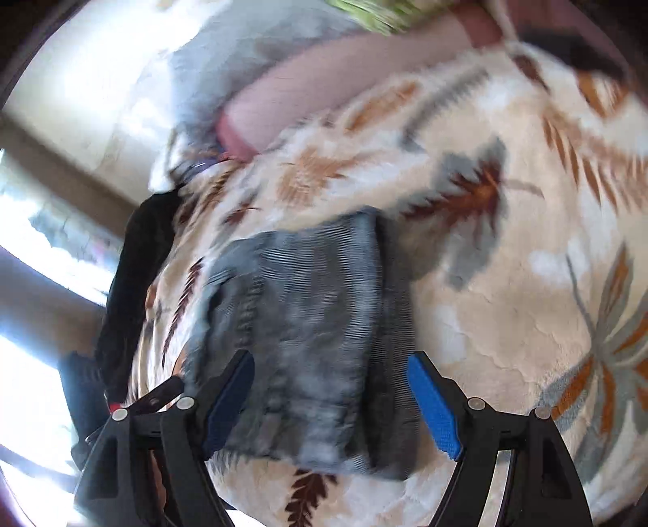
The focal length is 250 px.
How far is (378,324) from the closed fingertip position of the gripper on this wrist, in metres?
0.041

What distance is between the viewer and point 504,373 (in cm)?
11.3

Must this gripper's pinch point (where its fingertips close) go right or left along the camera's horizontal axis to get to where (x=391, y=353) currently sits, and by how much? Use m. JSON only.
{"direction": "right", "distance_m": 0.038}

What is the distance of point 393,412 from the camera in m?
0.129

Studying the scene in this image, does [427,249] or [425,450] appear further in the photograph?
[427,249]

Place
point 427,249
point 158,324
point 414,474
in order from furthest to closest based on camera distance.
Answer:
point 158,324 → point 427,249 → point 414,474

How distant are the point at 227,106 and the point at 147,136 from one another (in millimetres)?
905

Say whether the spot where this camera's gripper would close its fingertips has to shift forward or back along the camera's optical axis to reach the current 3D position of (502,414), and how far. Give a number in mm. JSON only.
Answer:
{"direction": "back", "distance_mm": 68}

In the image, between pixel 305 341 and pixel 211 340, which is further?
pixel 211 340

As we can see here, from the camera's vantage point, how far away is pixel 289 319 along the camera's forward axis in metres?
0.183

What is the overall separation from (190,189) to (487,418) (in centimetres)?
87.3

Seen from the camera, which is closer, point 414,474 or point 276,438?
point 414,474

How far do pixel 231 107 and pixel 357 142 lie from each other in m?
0.448

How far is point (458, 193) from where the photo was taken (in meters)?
0.185

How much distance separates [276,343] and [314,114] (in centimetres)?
51.9

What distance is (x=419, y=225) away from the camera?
198mm

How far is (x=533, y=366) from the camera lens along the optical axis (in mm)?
102

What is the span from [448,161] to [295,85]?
0.448 m

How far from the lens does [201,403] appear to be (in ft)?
0.232

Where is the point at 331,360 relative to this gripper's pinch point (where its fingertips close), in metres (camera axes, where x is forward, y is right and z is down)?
(0.023, 0.001, 0.010)

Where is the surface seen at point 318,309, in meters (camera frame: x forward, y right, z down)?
(0.174, -0.007, 0.017)

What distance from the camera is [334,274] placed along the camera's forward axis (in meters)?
0.180

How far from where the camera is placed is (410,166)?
0.763 ft

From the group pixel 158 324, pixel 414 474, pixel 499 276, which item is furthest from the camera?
pixel 158 324

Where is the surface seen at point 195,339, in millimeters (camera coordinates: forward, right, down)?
(214, -128, 52)

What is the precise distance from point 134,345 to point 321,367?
0.652 metres

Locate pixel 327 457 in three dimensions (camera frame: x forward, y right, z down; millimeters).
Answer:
(120, -1, 99)
